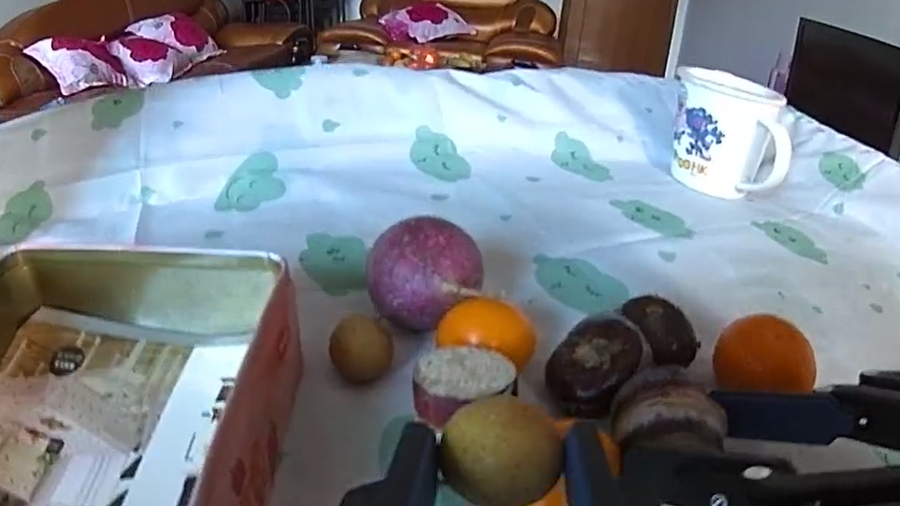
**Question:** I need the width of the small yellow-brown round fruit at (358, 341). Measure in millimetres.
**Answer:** Roughly 25 mm.

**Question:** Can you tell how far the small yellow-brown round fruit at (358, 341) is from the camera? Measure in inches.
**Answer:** Around 8.4 in.

